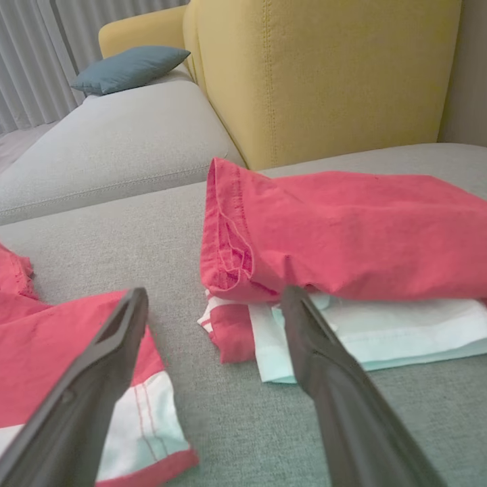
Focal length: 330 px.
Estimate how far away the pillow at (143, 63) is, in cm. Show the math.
True span: about 53.1 cm
Edges: (79, 89), (181, 49)
Apparent span = sqrt((181 - 79)^2 + (89 - 49)^2) = 110 px
Distance from the camera = focal length * true span / apparent span = 330 * 53.1 / 110 = 159.3 cm
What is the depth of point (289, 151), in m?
0.534
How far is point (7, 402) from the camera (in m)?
0.172
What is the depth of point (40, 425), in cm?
6.2
